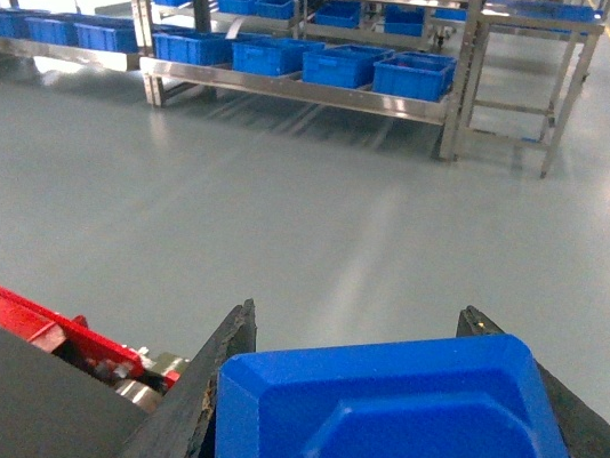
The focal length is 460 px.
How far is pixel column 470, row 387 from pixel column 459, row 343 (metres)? 0.008
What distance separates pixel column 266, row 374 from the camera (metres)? 0.062
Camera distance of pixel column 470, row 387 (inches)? 2.4
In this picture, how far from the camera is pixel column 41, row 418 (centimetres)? 37.2
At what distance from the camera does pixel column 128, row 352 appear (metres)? 0.436
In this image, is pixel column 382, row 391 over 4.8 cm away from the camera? Yes
